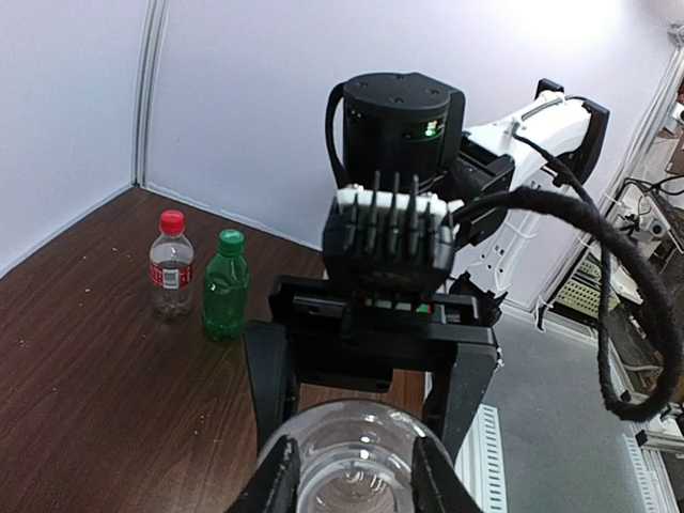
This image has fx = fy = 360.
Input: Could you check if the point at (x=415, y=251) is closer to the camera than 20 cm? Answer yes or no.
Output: Yes
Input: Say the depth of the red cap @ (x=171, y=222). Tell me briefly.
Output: Close to 39.3 cm.
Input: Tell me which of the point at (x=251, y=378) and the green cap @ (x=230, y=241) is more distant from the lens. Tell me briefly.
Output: the green cap @ (x=230, y=241)
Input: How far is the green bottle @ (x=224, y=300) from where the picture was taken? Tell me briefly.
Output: Close to 43.3 cm.
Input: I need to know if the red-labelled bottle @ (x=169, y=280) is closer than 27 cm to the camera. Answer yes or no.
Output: No
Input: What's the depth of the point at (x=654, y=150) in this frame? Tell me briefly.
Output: The point at (x=654, y=150) sits about 52.2 cm away.
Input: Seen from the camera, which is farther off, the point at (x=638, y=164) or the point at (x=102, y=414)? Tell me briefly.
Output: The point at (x=638, y=164) is the more distant one.
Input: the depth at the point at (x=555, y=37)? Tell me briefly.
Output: Depth: 48.6 cm.
